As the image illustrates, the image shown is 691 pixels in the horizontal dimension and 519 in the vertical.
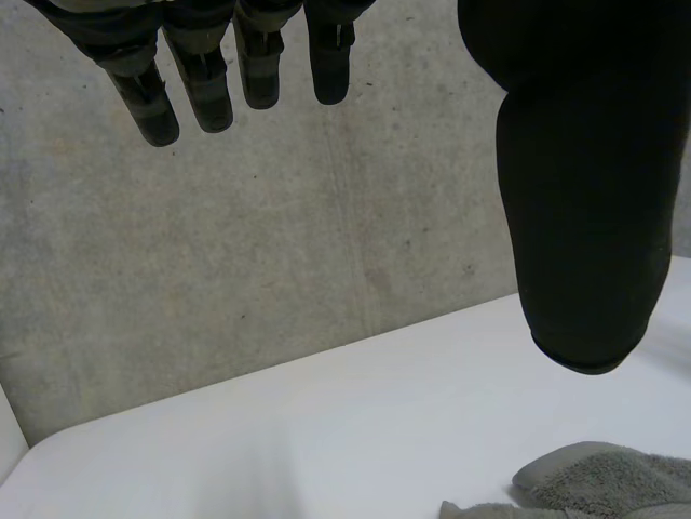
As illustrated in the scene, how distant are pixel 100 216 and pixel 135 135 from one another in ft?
0.425

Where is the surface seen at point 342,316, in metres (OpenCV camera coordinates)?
(-0.007, 0.094, 0.753)

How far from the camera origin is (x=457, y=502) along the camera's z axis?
1.418ft

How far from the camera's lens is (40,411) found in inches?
25.60

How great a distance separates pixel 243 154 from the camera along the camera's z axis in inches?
25.82

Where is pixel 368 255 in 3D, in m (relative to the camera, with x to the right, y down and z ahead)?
(0.039, -0.013, 0.744)

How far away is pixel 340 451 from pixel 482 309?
1.335ft

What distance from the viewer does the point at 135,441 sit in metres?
0.596

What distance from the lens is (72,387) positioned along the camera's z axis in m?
0.656

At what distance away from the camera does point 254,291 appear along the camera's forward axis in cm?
70.2

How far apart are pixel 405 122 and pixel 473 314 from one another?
36.8cm

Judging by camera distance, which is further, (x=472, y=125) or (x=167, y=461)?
(x=472, y=125)

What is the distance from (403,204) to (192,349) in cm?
43.1

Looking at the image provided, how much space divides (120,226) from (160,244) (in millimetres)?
61

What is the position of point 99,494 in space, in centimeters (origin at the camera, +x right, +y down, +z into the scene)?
(-29.8, 28.0, 50.7)

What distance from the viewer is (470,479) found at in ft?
1.503

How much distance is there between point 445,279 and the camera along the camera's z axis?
0.794 m

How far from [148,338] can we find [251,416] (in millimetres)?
213

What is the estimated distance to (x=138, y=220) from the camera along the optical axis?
63.5cm
